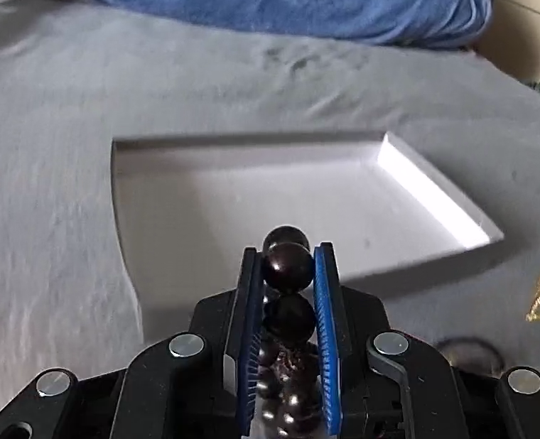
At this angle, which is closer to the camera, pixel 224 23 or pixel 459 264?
pixel 459 264

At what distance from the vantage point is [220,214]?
359 millimetres

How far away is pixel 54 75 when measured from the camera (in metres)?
0.52

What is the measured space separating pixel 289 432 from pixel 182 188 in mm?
291

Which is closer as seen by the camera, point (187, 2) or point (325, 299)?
point (325, 299)

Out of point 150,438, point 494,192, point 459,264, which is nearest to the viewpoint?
point 150,438

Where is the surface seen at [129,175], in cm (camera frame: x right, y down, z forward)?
(-12.5, -3.7, 37.6)

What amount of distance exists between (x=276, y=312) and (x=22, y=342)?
0.20m

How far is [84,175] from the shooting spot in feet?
1.21

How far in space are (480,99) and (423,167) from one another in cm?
48.1

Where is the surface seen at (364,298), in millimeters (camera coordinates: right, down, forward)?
(21, 18, 98)

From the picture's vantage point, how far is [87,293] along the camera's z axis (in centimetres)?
26.8

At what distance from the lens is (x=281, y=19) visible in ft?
3.15

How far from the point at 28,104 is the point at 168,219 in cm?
26.1

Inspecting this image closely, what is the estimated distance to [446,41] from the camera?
1.05m

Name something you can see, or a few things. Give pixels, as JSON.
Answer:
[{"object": "dark bead bracelet", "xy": [288, 289]}]

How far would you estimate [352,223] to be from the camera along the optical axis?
14.90 inches

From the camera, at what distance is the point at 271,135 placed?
1.352ft
